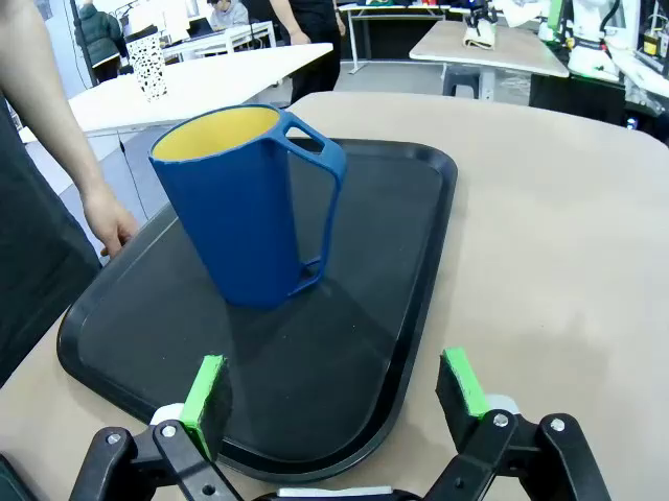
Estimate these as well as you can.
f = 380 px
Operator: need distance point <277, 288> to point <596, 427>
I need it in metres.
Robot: 0.214
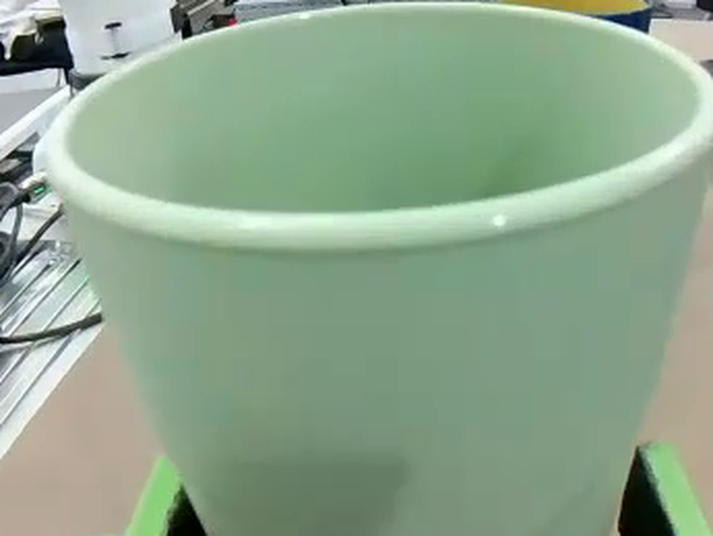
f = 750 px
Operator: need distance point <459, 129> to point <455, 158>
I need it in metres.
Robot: 0.005
